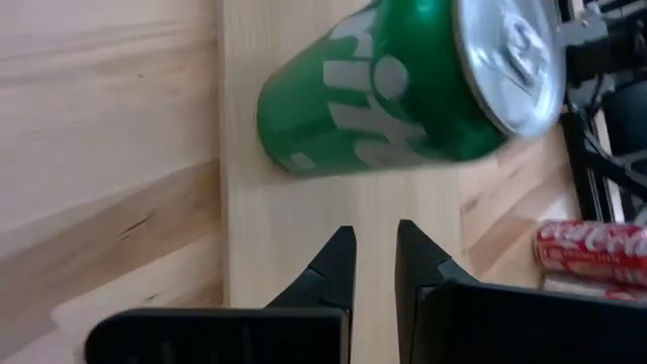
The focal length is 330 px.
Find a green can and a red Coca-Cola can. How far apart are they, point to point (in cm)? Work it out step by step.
Green can: pixel (430, 81), depth ~ 9.4 cm
Red Coca-Cola can: pixel (589, 249), depth ~ 38.4 cm
Difference in the image plane ~ 30.3 cm
Depth difference = 38.4 - 9.4 = 29.0 cm
Distance = sqrt(difference in the image plane**2 + depth difference**2) = sqrt(30.3**2 + 29.0**2) = 41.9 cm
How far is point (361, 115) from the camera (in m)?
0.118
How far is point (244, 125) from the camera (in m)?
0.177
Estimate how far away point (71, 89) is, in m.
0.171
